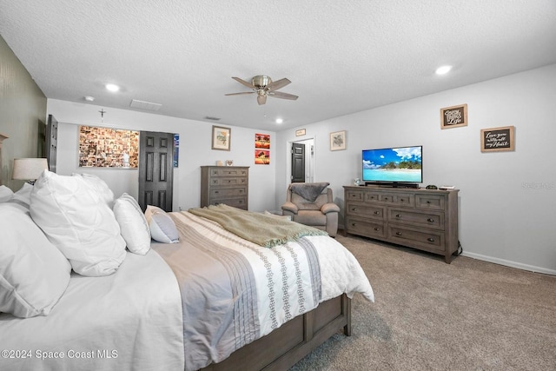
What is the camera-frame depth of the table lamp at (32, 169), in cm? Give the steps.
Edges: (13, 169), (47, 169)
Physical size parallel to the image plane ≈ 35.0 cm
Size in the image = 47 - 13 = 34 px
Focal length ≈ 220 px
Depth = focal length · physical size / size in the image = 220 · 35.0 / 34 = 226.5 cm
